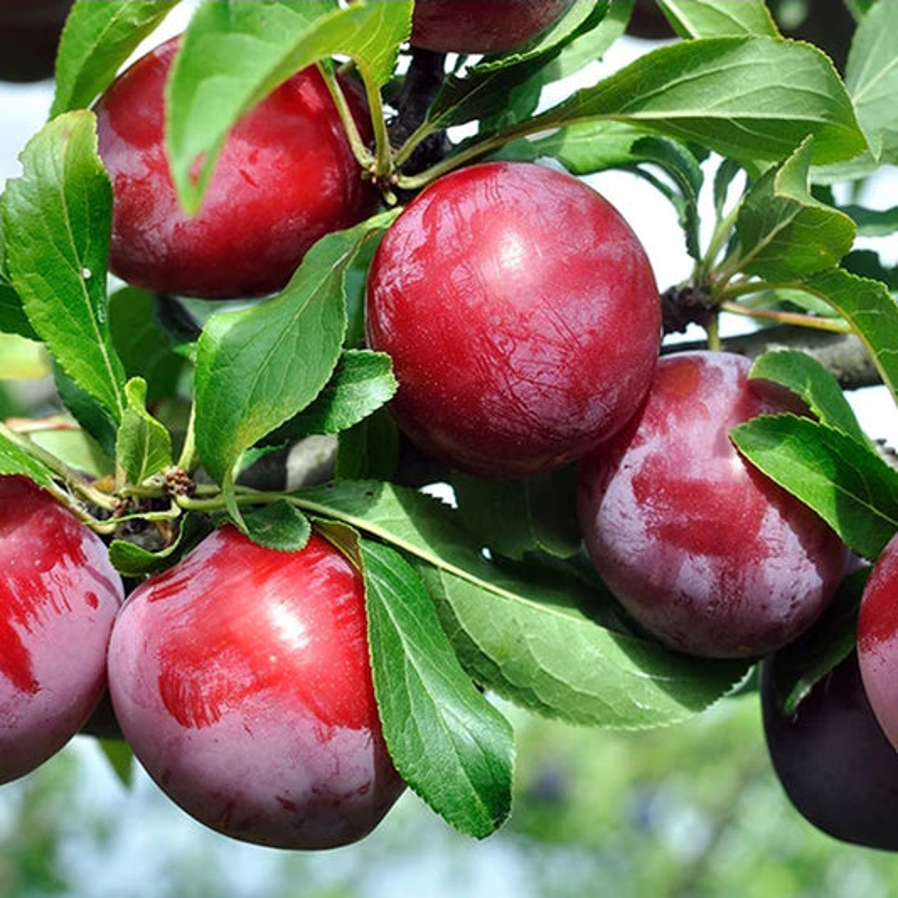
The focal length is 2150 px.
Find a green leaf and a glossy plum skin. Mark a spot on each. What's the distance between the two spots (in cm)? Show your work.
Green leaf: pixel (529, 620), depth ≈ 36.9 cm
Glossy plum skin: pixel (255, 693), depth ≈ 33.8 cm
Difference in the image plane ≈ 4.5 cm
Depth difference = 36.9 − 33.8 = 3.1 cm
Total distance = √(difference in the image plane² + depth difference²) = √(4.5² + 3.1²) = 5.5 cm
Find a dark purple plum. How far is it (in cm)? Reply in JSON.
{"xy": [706, 518], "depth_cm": 36.0}
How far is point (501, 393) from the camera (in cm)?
34.1
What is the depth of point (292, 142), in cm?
35.7
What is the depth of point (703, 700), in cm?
37.0
